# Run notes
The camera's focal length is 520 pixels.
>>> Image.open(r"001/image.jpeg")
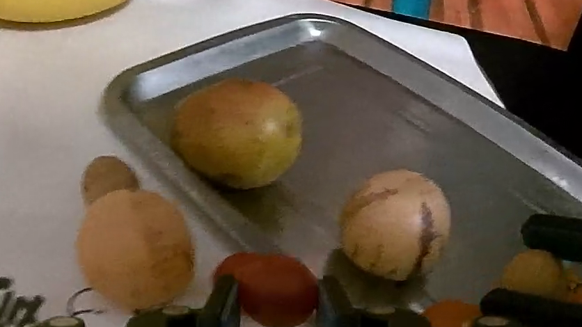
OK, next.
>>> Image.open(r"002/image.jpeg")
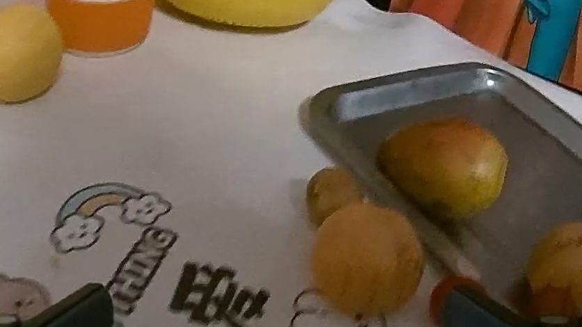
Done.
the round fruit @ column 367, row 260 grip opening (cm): 4.6
